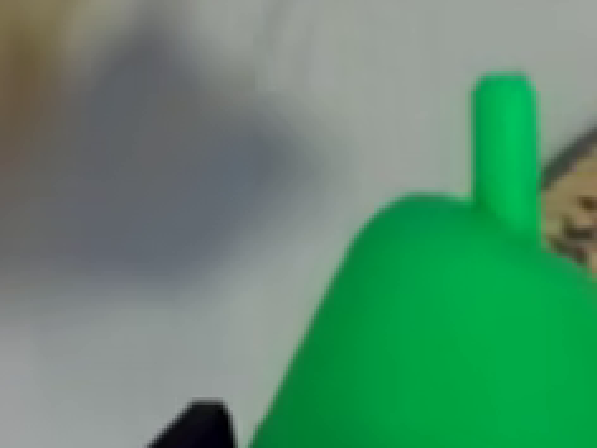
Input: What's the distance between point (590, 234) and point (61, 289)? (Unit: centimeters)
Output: 19.7 cm.
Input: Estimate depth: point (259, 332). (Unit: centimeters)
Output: 36.1 cm.
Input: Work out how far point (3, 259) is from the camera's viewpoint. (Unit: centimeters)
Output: 35.7 cm.
